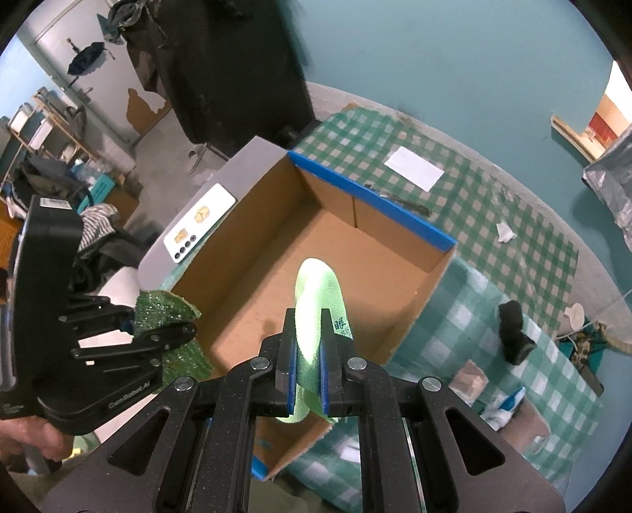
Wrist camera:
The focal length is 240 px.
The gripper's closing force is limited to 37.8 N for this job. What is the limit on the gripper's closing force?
The closing force is limited to 37.8 N.
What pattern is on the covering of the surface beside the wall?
It has a green and white checked pattern.
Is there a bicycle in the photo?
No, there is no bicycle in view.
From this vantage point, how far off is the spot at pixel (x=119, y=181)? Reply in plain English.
As far as I can tell, the spot at pixel (x=119, y=181) is 1425 millimeters from the camera.
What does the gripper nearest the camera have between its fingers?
It has a light green item, which looks like a sock or a piece of fabric, between its fingers.
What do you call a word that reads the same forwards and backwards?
A palindrome
